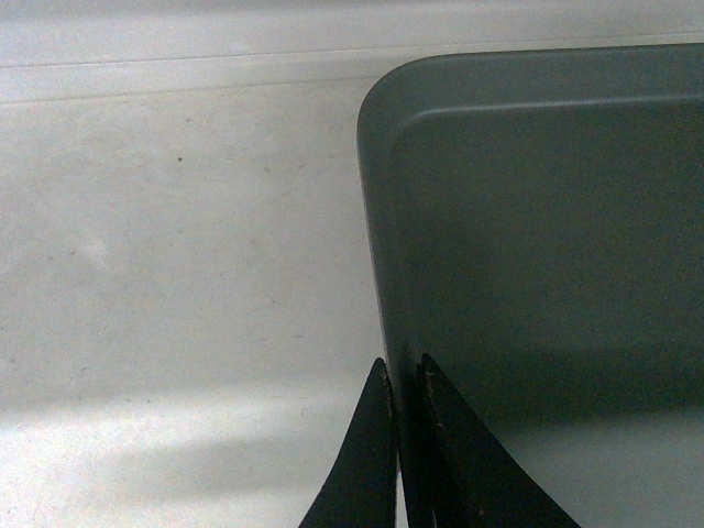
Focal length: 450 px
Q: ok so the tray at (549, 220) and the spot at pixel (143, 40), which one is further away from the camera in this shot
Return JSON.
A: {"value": "spot at pixel (143, 40)"}
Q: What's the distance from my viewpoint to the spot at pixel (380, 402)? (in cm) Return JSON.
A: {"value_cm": 8.1}
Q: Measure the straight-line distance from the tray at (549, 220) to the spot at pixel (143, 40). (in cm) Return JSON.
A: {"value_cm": 26.5}
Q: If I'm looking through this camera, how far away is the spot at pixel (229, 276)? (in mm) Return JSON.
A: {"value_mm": 215}
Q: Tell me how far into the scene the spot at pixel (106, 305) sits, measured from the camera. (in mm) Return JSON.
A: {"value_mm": 207}
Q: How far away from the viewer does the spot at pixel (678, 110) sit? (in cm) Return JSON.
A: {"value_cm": 15.4}
